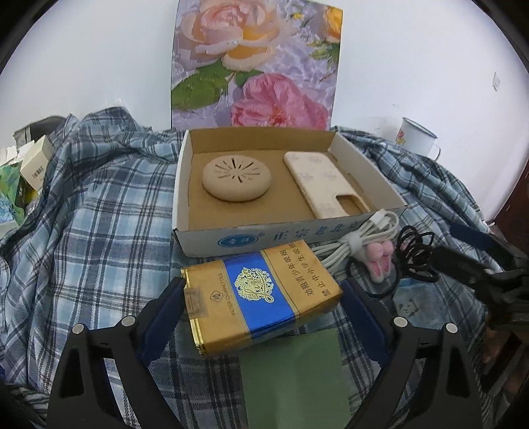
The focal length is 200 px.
To end up at the cream phone case seen at x=326, y=183, should the round beige disc be nudged left or right?
A. right
B. left
A
To place the open cardboard box seen at x=212, y=241 at the cream phone case seen at x=326, y=183, which direction across the image would it travel, left or right?
A. right
B. left
A
Given a maximum jaw aperture of 3 cm, is the round beige disc narrow enough to be grasped between the jaws?
A. No
B. Yes
A
Is the open cardboard box seen at x=212, y=241 at a larger or smaller distance from the camera than the round beige disc? Pick farther or closer.
A. farther
B. closer
B
Is the cream phone case seen at x=326, y=183 farther from the camera or closer to it than the open cardboard box seen at x=212, y=241?
A. closer
B. farther
B
